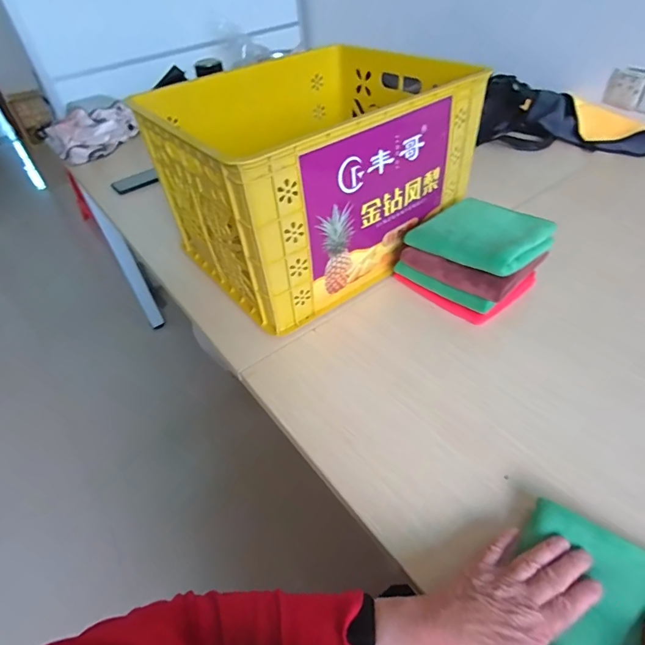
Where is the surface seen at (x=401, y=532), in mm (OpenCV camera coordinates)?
(82, 219, 428)

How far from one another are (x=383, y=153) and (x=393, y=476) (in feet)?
1.42

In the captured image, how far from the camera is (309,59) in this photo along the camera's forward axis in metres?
0.87

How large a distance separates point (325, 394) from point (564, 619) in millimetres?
345

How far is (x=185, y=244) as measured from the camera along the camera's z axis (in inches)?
33.38

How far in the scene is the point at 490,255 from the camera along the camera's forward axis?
573mm

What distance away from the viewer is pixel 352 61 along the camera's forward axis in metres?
0.87

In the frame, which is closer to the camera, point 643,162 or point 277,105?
point 277,105

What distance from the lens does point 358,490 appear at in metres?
0.47

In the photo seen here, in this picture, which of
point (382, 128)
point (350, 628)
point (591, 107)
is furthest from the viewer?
point (591, 107)

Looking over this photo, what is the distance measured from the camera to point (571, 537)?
38.9cm

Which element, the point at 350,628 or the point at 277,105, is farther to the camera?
the point at 277,105

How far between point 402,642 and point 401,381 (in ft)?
1.07

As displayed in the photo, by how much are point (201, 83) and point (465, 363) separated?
68.7 centimetres

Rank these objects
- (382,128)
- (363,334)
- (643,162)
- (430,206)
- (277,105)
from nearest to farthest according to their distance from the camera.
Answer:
(382,128), (363,334), (430,206), (277,105), (643,162)

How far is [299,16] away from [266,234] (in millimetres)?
2060

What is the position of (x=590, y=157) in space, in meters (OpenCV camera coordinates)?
(0.707, -0.435, 1.083)

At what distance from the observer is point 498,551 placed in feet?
1.25

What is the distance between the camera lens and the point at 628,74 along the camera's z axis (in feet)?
3.66

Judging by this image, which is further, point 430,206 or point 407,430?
point 430,206

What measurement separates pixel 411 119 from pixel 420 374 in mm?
366

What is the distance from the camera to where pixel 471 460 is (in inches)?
19.09

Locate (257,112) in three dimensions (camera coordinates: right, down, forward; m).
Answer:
(-0.138, -0.446, 0.874)
